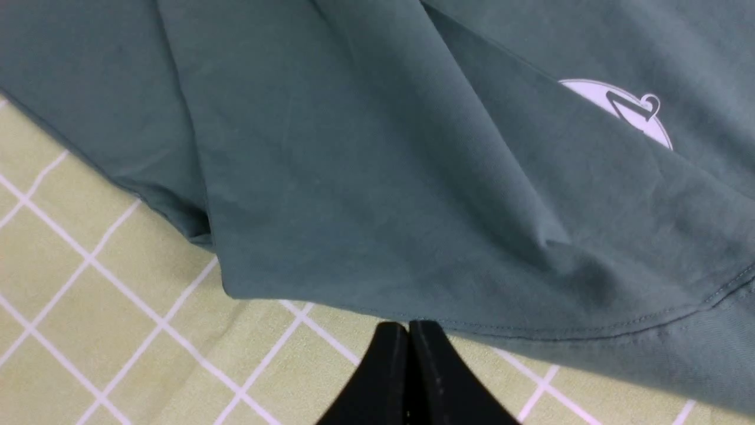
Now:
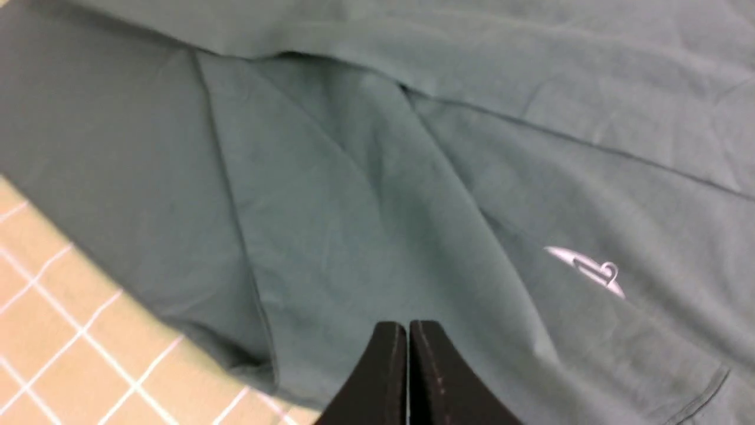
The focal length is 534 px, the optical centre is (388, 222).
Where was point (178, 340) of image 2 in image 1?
[135, 205]
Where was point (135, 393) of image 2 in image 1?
[90, 267]
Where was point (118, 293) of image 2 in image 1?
[63, 153]
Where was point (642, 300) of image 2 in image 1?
[690, 138]
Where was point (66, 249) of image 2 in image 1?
[1, 106]
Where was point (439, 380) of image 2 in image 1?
on the gripper
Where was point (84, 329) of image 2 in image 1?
[26, 197]
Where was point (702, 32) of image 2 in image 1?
out of view
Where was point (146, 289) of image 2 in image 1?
[93, 149]
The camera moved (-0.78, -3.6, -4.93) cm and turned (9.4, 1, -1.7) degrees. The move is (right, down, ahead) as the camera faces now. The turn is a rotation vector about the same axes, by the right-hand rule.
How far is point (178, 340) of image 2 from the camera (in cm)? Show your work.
Same point in image 1: (135, 205)
Lens distortion: small
Without the rotation = (135, 205) rotated by (-9.4, -1, 1.7) degrees = (121, 285)
Shift in x = 121 − 178 = -57 px
Pixels from centre = 121 − 388 = -267 px
Depth = (focal length × move right − pixels from centre × move ahead) / shift = (534 × (-0.78) − (-267) × (-4.93)) / (-57) = (-416.52 − 1316.31) / (-57) = -1732.83 / (-57) = 30.4 cm
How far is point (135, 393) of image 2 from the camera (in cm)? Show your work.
Same point in image 1: (90, 267)
Lens distortion: small
Without the rotation = (90, 267) rotated by (-9.4, -1, 1.7) degrees = (67, 349)
Shift in x = 67 − 135 = -68 px
Pixels from centre = 67 − 388 = -321 px
Depth = (focal length × move right − pixels from centre × move ahead) / shift = (534 × (-0.78) − (-321) × (-4.93)) / (-68) = (-416.52 − 1582.53) / (-68) = -1999.05 / (-68) = 29.4 cm
